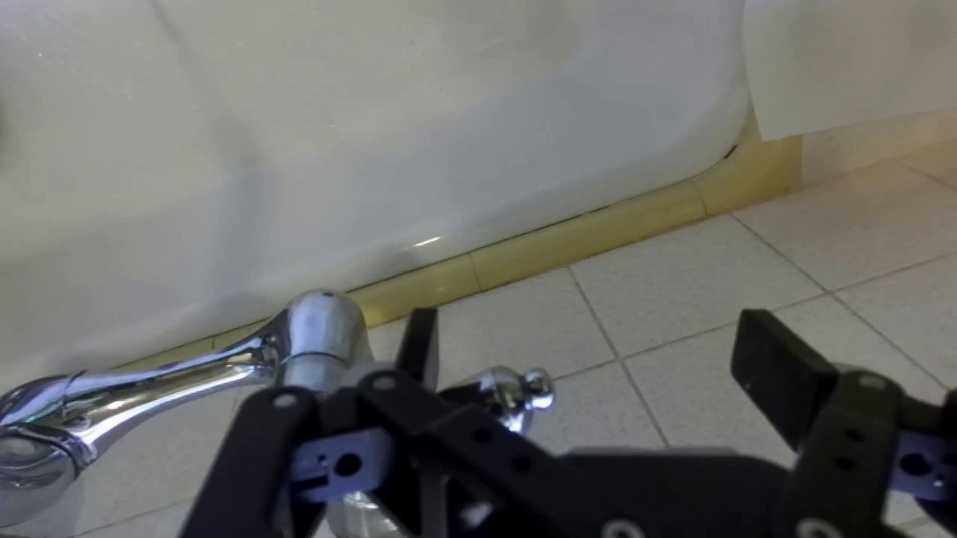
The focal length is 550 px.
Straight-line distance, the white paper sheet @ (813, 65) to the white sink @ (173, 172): 46.1 centimetres.
